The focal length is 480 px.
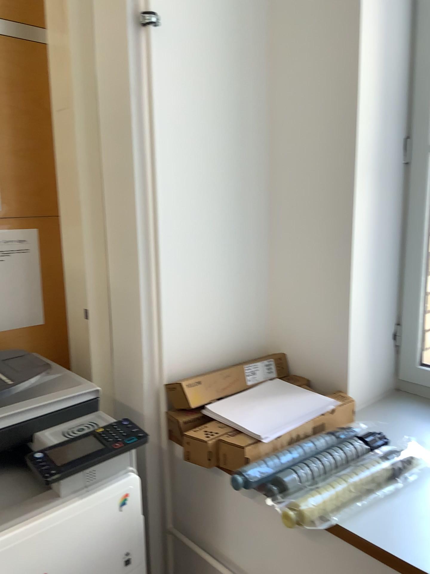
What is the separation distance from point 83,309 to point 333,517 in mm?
856

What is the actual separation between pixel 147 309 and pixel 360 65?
0.88m

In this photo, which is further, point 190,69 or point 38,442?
point 190,69

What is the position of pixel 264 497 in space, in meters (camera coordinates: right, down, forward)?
(0.11, 0.48, 1.06)

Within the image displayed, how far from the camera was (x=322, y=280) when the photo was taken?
1474 millimetres

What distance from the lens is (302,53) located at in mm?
1411

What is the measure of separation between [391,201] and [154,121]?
29.9 inches

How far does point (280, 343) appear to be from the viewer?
162 cm

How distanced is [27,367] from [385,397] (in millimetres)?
1109

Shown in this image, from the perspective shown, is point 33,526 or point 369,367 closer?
point 33,526

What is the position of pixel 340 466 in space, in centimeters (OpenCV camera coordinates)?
(29, 43, 110)

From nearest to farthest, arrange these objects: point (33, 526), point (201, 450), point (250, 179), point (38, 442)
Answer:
point (33, 526)
point (38, 442)
point (201, 450)
point (250, 179)

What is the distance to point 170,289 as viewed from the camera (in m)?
1.33

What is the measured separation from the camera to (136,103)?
1183mm

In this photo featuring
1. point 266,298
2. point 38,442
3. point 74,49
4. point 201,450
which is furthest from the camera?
point 266,298

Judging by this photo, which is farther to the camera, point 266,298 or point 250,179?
point 266,298

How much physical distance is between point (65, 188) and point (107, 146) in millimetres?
176

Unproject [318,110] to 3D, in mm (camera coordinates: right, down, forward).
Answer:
(305, -501, 1402)

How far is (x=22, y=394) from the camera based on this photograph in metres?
1.05

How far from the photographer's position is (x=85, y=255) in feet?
4.45

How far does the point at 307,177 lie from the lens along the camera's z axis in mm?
1462

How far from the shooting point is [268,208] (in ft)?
5.14

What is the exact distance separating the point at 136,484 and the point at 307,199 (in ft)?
3.08
